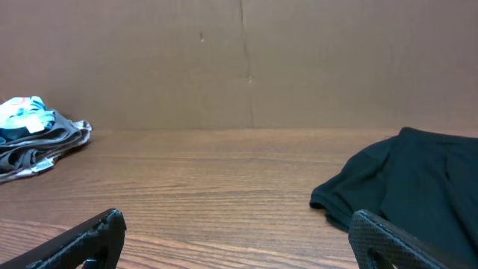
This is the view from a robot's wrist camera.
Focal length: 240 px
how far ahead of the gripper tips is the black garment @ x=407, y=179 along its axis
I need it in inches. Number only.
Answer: 9.3
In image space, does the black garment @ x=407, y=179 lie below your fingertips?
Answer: no
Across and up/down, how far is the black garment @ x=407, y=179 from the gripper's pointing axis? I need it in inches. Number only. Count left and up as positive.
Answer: (-10.3, -5.8)
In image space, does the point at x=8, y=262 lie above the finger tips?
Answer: no
